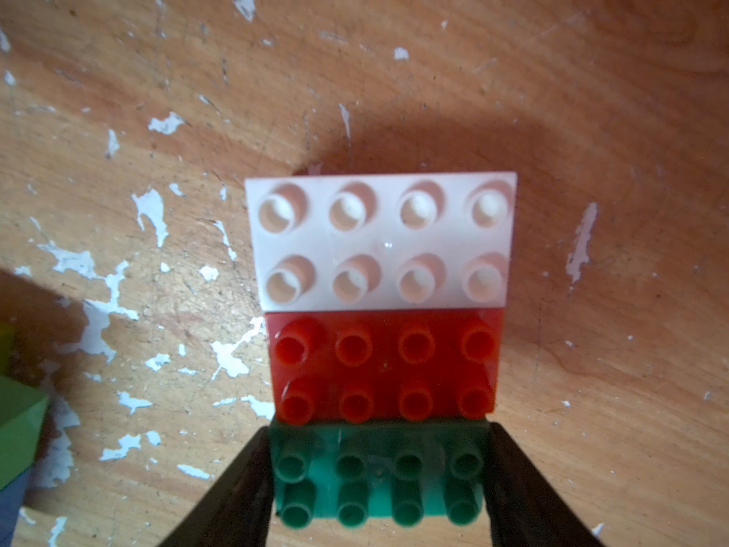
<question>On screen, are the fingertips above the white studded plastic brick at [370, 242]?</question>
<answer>No.</answer>
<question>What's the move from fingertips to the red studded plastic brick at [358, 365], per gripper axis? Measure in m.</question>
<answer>Left: 0.007 m, up: 0.028 m and forward: 0.001 m.</answer>
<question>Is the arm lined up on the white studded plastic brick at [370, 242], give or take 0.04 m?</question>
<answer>No.</answer>
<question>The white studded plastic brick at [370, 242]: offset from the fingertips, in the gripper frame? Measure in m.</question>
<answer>Left: 0.003 m, up: 0.059 m and forward: 0.008 m.</answer>
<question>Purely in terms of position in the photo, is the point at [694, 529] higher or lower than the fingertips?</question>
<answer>Lower.</answer>
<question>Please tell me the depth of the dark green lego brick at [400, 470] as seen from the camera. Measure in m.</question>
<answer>0.085 m.</answer>
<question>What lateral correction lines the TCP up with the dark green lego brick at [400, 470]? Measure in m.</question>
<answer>Right: 0.005 m.</answer>
